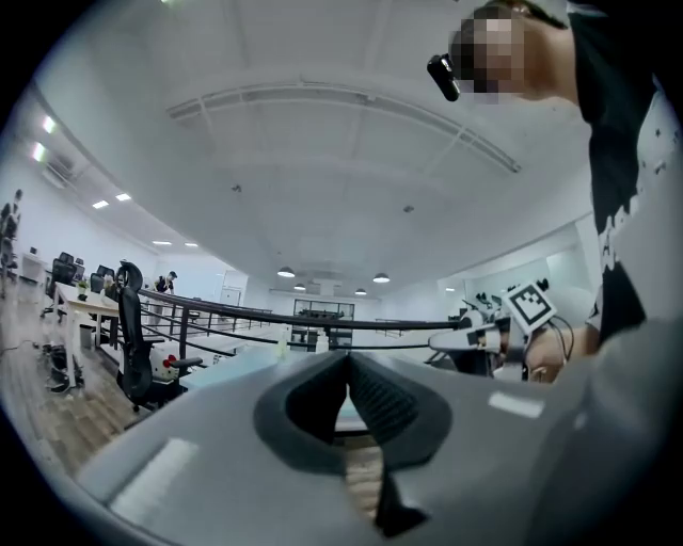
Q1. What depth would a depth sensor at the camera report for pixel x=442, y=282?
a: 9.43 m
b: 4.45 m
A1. b

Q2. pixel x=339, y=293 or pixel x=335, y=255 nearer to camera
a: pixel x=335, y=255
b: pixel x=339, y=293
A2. a

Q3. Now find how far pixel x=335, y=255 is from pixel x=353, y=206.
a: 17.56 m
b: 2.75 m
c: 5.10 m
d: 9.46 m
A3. b

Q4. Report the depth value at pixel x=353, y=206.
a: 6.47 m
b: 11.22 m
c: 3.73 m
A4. c

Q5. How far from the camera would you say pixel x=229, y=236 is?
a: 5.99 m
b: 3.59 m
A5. b

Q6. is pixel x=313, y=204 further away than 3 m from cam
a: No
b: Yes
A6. b

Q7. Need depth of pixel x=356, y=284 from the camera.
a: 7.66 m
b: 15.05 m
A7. a

